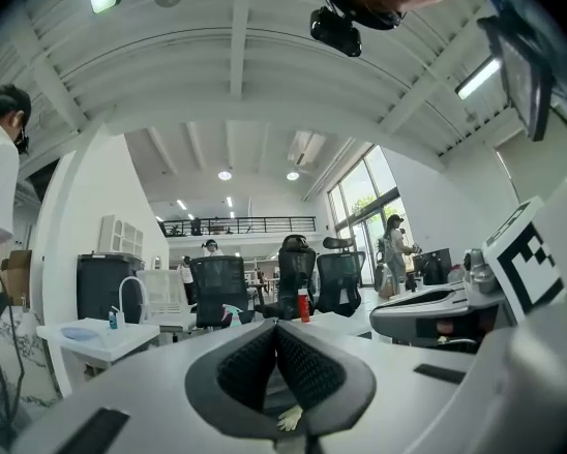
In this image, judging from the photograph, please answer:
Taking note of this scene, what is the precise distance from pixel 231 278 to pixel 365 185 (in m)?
5.005

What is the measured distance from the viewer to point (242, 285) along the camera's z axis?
119.1 centimetres

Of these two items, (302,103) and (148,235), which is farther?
(148,235)

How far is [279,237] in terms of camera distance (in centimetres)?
597.3

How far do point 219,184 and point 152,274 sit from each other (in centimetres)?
574.8

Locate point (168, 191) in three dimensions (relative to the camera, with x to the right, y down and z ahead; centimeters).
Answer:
(-475.4, -156.7, 549.9)

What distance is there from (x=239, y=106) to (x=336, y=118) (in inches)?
41.45

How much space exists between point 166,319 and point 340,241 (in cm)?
169.7

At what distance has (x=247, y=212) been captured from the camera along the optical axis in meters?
6.361

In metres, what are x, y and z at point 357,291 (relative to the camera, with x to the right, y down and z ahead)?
(0.783, 0.656, 1.479)

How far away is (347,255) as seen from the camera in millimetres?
1401

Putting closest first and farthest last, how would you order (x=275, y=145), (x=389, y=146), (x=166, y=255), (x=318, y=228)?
(x=389, y=146), (x=166, y=255), (x=275, y=145), (x=318, y=228)

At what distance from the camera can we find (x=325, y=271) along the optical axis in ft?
4.639

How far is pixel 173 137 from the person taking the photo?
4.330 meters

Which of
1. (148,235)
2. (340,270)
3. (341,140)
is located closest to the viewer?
(340,270)

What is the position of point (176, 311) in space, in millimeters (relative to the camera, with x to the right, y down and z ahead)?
(-898, 706, 1024)

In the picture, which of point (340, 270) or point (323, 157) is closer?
point (340, 270)

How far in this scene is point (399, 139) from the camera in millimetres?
1789

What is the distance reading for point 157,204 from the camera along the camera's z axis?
5.445 metres

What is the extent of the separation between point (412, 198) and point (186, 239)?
6.831 meters

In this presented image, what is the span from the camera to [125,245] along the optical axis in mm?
1955

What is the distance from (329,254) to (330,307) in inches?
21.34

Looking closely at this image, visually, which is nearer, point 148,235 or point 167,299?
point 167,299
